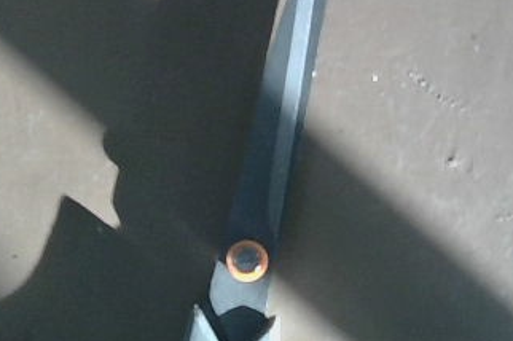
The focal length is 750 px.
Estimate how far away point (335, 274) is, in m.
0.193
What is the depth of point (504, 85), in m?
0.181
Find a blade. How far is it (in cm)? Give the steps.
Pixel: (257, 212)
Edges: (255, 115), (302, 125)
Span in the image = √((302 - 255)² + (125 - 115)²) = 48 px
Real span ≈ 1.2 cm
Distance from the camera = focal length · real span / span in the image = 750 · 1.2 / 48 = 18.8 cm
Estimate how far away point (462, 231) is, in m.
0.188
